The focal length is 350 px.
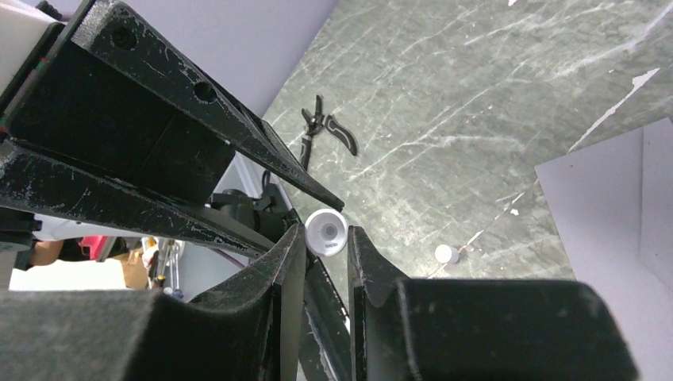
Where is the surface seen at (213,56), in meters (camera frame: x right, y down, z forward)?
(-0.245, -0.250, 0.648)

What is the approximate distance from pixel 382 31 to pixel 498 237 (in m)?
0.374

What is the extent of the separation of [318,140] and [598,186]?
1.352 feet

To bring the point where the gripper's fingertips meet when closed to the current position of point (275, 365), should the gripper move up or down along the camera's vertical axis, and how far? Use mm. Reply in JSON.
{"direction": "down", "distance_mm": 25}

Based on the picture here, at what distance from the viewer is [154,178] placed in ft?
0.550

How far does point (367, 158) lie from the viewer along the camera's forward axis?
52.2cm

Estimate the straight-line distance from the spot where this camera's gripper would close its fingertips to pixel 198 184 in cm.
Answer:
8.8

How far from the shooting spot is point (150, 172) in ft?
0.541

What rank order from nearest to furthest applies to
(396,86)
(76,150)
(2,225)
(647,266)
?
(76,150) < (647,266) < (2,225) < (396,86)

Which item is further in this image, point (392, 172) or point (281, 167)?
point (392, 172)

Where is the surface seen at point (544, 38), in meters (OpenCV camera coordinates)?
(0.225, -0.167, 0.380)

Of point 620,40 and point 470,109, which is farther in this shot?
point 470,109

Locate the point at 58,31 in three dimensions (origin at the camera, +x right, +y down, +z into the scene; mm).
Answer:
(-106, -59, 127)

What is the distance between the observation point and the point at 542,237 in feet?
1.120

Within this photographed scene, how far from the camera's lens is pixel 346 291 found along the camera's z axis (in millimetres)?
494

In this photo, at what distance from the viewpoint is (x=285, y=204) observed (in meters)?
0.623

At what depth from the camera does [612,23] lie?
1.113 feet

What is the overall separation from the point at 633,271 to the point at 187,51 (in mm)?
702

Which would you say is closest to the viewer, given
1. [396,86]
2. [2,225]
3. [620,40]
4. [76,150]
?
[76,150]

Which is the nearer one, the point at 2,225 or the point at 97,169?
the point at 97,169

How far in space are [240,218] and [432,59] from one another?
1.167 ft

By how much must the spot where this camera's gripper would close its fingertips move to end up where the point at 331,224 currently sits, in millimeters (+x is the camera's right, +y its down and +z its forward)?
(1, -3, 1)

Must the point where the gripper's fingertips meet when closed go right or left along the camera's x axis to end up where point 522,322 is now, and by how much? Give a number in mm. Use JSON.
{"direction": "right", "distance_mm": 22}

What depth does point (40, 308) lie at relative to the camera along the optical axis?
3.2 cm

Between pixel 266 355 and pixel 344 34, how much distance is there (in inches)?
24.88

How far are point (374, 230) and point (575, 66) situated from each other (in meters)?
0.301

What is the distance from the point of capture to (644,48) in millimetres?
317
